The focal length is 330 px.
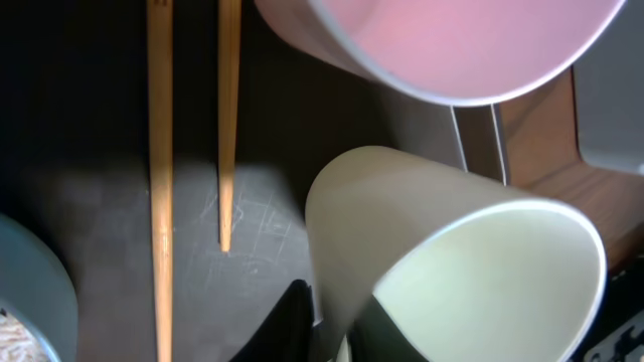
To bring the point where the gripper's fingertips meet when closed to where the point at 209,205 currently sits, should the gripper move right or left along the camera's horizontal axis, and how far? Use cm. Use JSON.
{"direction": "left", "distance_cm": 4.6}

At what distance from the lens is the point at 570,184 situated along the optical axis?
8.41 inches

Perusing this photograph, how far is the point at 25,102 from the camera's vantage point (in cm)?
10.2

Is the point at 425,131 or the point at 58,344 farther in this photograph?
the point at 425,131

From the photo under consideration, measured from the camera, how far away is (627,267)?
0.909 ft

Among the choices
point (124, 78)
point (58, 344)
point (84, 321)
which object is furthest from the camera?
point (84, 321)

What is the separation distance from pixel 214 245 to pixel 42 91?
0.080 m

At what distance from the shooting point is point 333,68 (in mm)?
132

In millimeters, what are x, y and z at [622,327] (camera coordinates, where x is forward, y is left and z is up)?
(260, -238, -116)

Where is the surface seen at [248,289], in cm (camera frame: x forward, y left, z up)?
(15.3, 3.6, -5.0)

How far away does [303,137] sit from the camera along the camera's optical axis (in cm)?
13.7

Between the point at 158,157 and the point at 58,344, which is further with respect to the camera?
the point at 158,157

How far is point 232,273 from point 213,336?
0.117 ft

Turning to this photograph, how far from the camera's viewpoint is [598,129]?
186 millimetres

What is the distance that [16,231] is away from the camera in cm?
10.0

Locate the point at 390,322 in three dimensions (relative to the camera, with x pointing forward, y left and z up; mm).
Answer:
(65, -13, -28)

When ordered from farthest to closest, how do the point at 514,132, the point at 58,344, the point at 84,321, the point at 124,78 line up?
the point at 514,132
the point at 84,321
the point at 124,78
the point at 58,344

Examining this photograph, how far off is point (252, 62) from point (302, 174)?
0.162ft

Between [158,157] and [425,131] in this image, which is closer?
[158,157]

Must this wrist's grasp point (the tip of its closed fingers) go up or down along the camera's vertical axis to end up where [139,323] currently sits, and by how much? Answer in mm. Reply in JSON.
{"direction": "down", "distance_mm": 28}

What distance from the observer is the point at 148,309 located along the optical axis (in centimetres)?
14.0

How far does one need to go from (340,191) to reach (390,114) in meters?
0.052

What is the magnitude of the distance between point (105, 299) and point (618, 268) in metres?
0.367

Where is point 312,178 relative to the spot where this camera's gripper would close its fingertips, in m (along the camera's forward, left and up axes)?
(0.050, 0.005, 0.035)

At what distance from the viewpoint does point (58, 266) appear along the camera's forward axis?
114mm

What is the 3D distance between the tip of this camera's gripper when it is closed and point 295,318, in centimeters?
2.0
